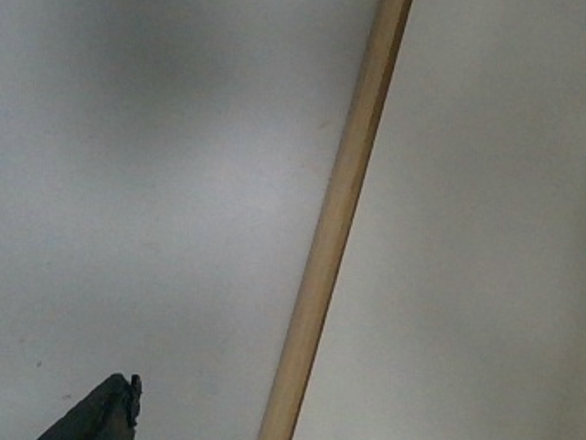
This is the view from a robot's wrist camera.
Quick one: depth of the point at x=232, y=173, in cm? 20.2 cm
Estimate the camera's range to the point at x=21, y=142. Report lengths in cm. 17.4 cm
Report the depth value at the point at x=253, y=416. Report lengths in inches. 8.5 in
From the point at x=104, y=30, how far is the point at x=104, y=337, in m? 0.082 m
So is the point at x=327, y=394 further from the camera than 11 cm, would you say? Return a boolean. true
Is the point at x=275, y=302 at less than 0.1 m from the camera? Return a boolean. false
